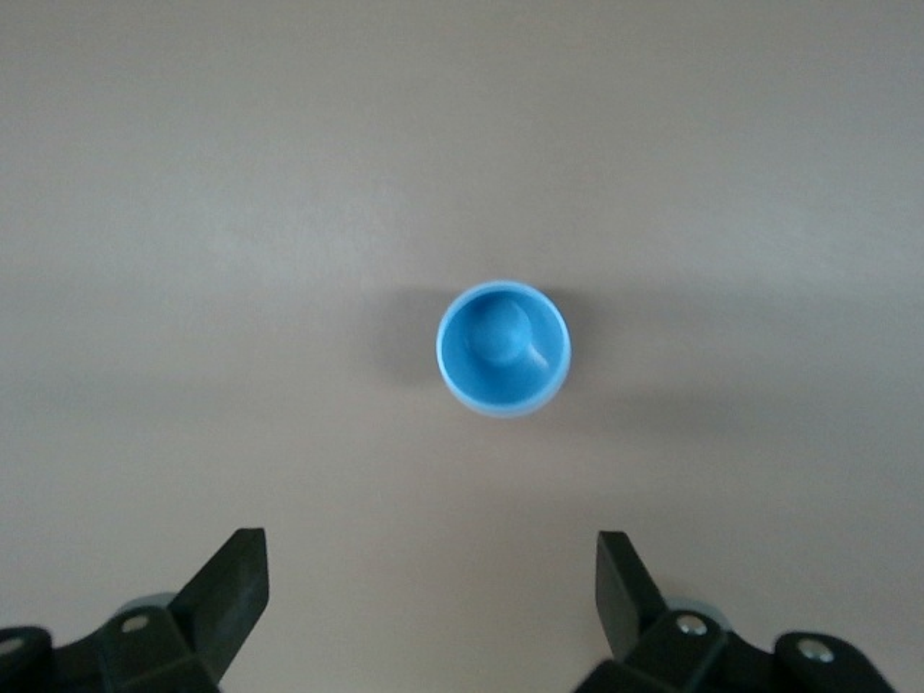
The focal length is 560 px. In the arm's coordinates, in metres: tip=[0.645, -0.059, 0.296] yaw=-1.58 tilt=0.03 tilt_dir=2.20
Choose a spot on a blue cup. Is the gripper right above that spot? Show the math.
Blue cup: pixel (501, 338)
Spot straight below the gripper: (462, 391)
Error right in the picture ≈ 0.033 m
Error up in the picture ≈ 0.043 m
Picture right, in the arm's axes = (cos(yaw), sin(yaw)) = (cos(-1.58), sin(-1.58)) = (-0.009, -1.000)
Picture up, in the arm's axes = (-sin(yaw), cos(yaw)) = (1.000, -0.009)
Move = error right × picture right + error up × picture up = 0.033 × (-0.009, -1.000) + 0.043 × (1.000, -0.009) = (0.043, -0.033) m
New position = tip + move = (0.645, -0.059) + (0.043, -0.033) = (0.688, -0.092) m
Distance to move = √(0.043² + (-0.033)²) = 0.054 m
Lined up (within 0.02 m)? 0.054 ≥ 0.02, so no
